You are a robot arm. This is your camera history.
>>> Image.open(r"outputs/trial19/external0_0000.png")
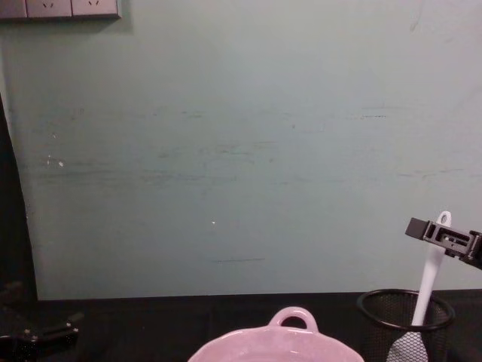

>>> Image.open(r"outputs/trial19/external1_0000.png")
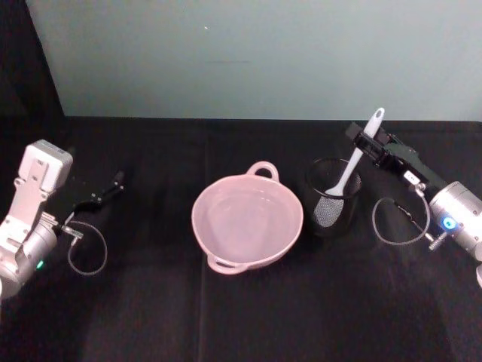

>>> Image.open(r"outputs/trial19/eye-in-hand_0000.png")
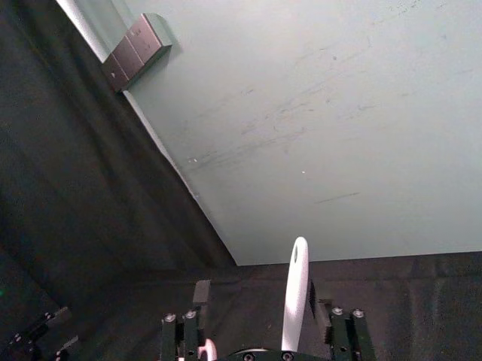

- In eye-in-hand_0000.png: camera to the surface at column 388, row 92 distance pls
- 57.2cm
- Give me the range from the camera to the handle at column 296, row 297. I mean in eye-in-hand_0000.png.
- 17.4cm
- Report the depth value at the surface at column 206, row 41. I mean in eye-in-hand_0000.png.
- 71.5cm
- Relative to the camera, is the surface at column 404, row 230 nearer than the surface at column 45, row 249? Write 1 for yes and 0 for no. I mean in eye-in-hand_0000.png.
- 1
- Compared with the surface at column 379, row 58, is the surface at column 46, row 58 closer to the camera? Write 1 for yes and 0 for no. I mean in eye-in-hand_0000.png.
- 0
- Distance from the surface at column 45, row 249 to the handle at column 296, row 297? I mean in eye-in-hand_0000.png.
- 88.8cm
